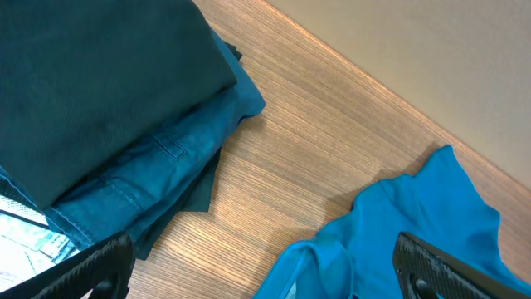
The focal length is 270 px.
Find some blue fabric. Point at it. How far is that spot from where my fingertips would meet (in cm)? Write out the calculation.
Where the fingertips would meet: at (263, 245), depth ≈ 9.5 cm
Blue fabric: at (120, 202), depth ≈ 21.1 cm
Ahead = object depth - fingertip depth = 21.1 - 9.5 = 11.6 cm
Right of the fingertips ≈ -11.4 cm
Down from the fingertips ≈ 0.8 cm
Distance = √(ahead² + right² + down²) = √(11.6² + (-11.4)² + 0.8²) = 16.3 cm
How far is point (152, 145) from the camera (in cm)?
24.7
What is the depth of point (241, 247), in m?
0.32
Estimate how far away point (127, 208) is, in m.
0.21
